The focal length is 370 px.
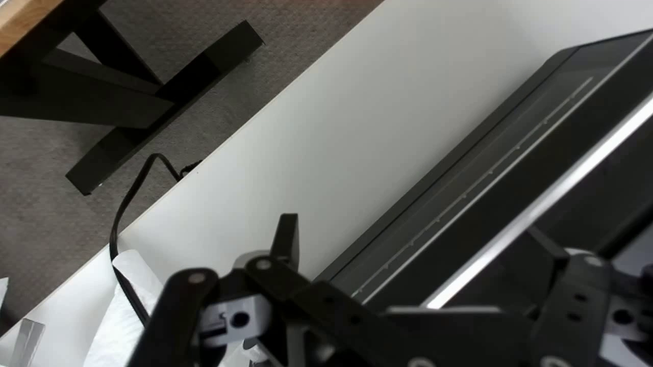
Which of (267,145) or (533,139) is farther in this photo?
(267,145)

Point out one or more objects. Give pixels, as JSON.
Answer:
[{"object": "handle", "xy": [541, 207]}]

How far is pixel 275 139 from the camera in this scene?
34.2 cm

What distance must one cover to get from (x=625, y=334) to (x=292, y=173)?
10.66 inches

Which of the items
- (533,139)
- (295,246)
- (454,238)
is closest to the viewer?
(295,246)

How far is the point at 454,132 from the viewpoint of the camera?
13.81 inches

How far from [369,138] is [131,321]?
275 millimetres

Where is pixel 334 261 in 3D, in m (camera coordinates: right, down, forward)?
(0.005, 0.072, 0.356)

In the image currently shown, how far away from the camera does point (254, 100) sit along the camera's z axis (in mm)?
1022

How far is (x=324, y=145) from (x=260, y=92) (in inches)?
28.74

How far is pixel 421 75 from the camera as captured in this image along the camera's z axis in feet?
1.121

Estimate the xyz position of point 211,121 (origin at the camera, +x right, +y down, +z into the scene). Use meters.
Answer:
(-0.324, -0.176, 1.028)

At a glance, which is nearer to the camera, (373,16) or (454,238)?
(454,238)

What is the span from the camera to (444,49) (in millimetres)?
340

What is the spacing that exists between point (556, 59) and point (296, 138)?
237 mm

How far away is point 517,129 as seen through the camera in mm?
278

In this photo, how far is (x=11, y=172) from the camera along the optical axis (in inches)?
42.02

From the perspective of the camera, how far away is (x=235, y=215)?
351 mm
